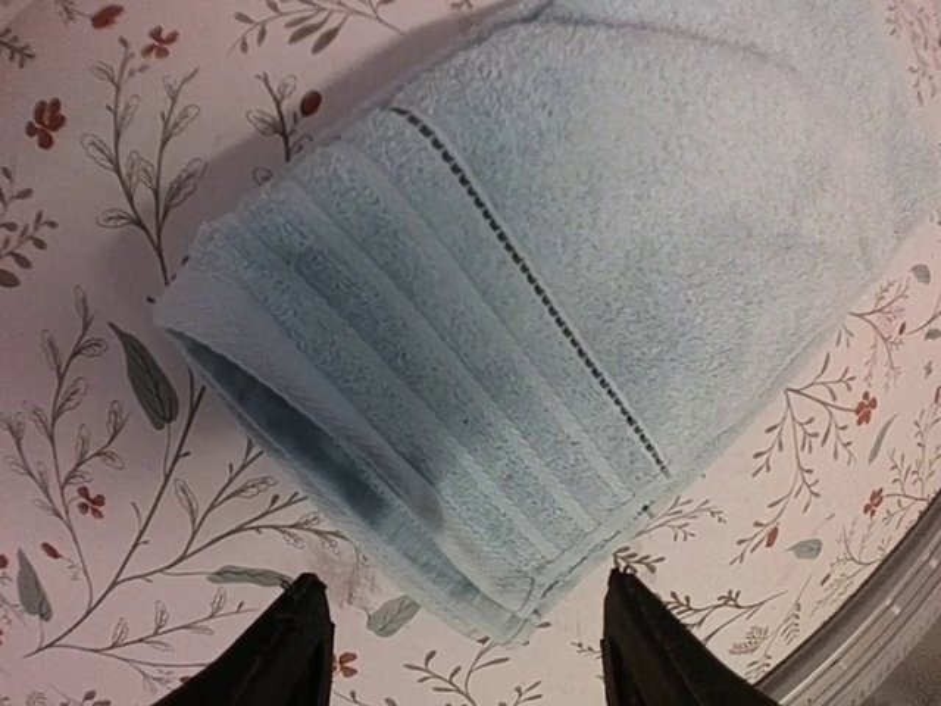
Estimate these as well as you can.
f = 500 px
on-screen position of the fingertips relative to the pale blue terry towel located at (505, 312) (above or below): below
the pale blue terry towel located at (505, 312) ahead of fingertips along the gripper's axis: 0.058 m
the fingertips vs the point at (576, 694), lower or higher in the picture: higher
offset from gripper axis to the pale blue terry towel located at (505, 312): right: 0.010 m, up: 0.039 m
